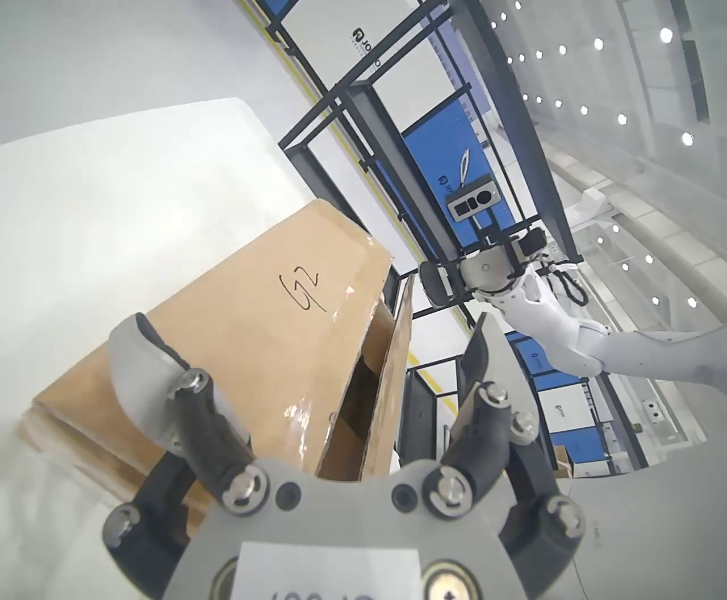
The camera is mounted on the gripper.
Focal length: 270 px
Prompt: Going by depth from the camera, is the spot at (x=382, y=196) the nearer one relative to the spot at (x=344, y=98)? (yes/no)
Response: No

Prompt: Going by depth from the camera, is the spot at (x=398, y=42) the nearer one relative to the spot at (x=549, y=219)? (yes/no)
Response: No

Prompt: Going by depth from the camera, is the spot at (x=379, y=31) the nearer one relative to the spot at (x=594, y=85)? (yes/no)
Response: Yes

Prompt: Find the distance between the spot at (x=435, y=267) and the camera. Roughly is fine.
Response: Around 0.3 m

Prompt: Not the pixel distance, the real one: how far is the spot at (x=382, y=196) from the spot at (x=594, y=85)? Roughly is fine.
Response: Around 4.1 m

